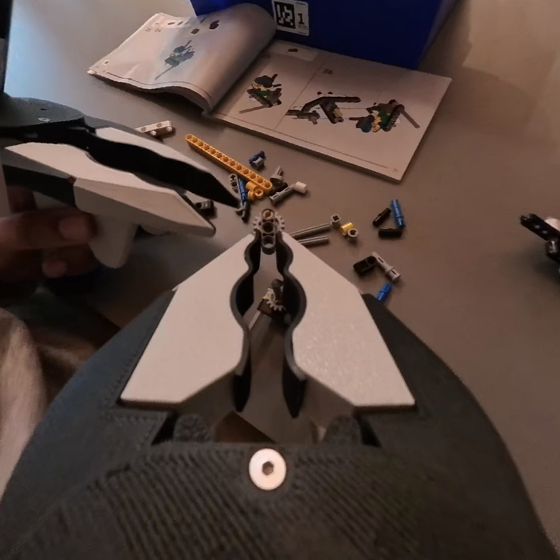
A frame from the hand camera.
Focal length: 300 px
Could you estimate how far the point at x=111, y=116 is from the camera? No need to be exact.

Approx. 30 cm

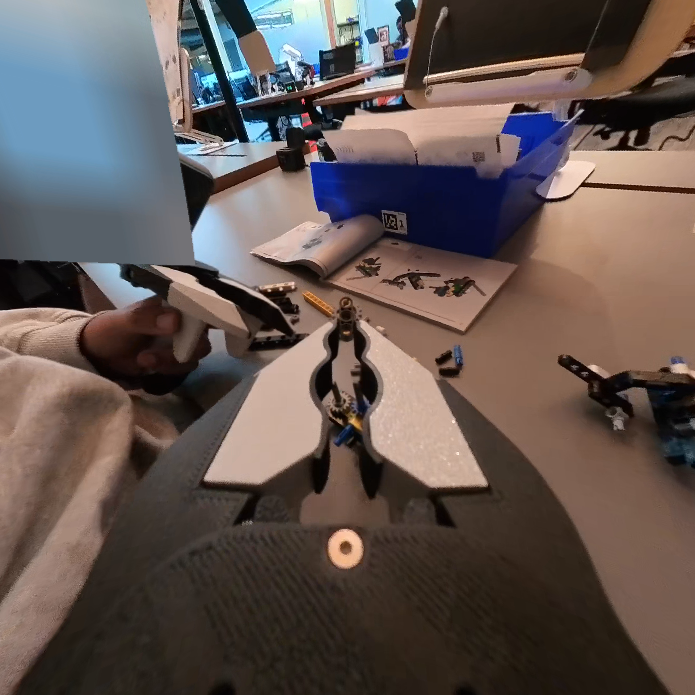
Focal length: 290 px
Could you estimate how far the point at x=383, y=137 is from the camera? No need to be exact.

Approx. 32 cm

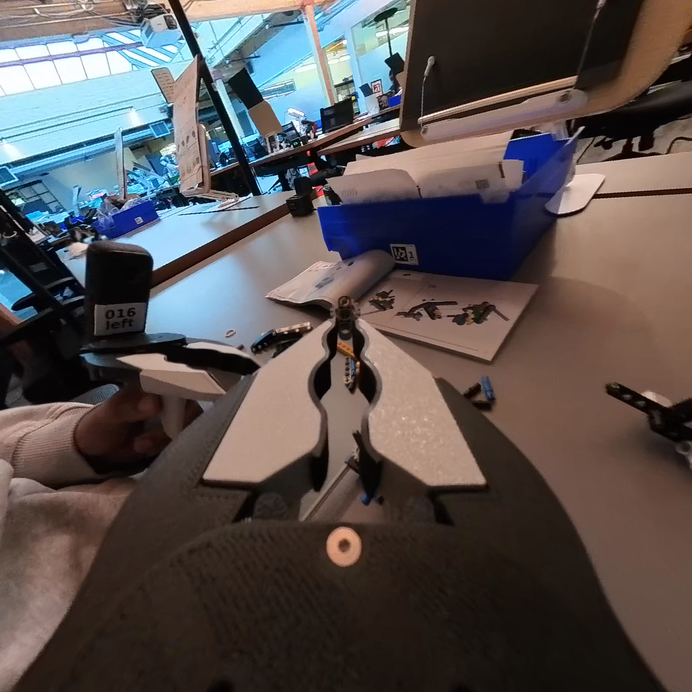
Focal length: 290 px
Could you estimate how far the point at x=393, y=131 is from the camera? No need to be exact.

Approx. 179 cm

